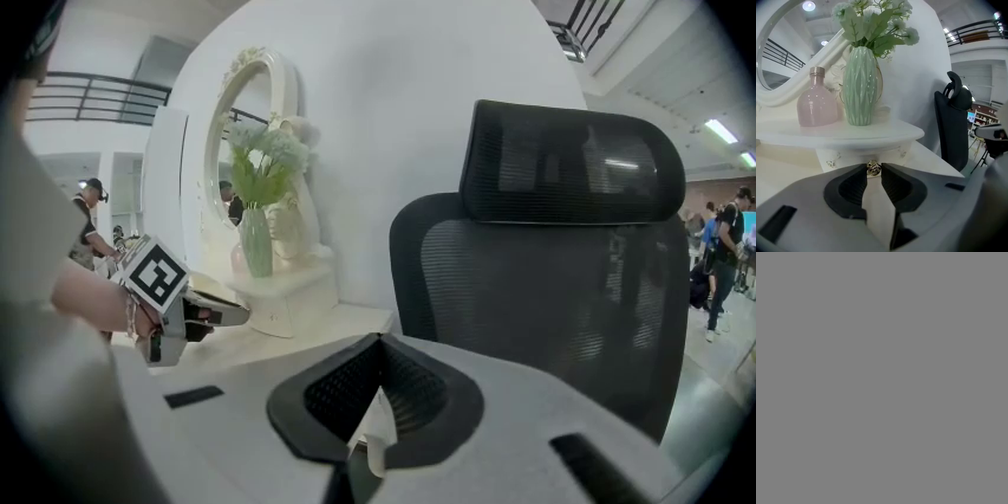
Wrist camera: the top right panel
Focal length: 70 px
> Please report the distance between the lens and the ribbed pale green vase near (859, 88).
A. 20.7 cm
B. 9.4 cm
B
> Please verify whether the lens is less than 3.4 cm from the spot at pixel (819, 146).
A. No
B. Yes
A
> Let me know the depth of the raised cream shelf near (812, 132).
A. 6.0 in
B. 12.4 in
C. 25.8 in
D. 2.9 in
D
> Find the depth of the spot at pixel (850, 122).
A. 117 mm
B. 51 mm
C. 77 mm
A
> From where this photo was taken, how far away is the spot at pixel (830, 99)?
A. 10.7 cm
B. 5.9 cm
A
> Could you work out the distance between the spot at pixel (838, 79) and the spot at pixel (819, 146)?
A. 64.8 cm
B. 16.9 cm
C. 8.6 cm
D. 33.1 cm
B
